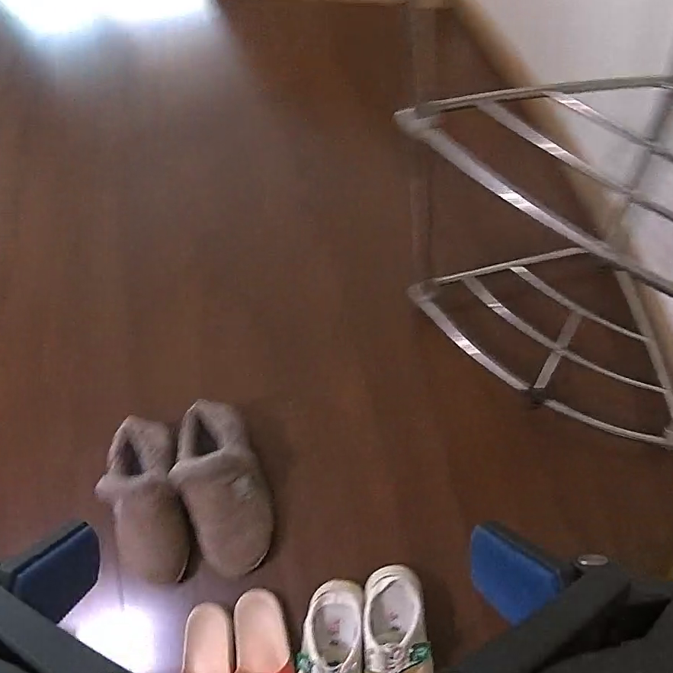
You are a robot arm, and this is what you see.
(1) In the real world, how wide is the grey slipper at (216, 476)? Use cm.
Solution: Approximately 12.9 centimeters
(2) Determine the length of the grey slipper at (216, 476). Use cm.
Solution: Approximately 27.2 centimeters
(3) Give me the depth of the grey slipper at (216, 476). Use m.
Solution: Approximately 0.846 meters
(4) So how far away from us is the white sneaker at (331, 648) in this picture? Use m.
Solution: Approximately 0.733 meters
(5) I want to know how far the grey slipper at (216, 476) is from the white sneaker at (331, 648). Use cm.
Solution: Approximately 30.5 centimeters
